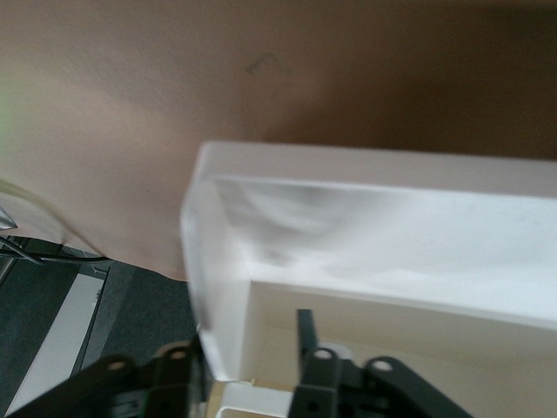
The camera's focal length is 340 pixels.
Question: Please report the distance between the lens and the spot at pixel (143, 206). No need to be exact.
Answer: 37 cm.

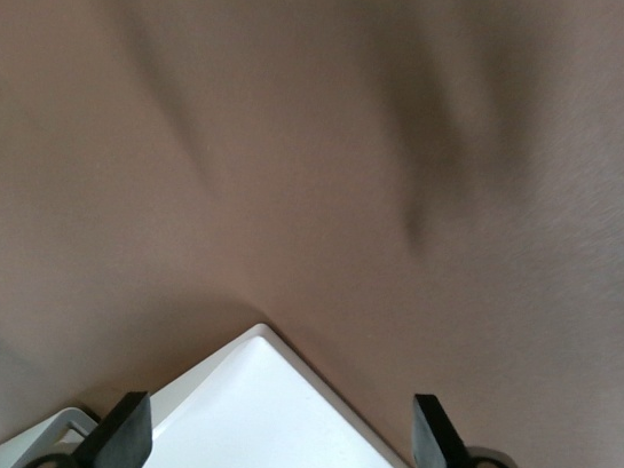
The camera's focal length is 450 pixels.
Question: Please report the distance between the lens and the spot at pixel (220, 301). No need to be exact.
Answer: 25 cm.

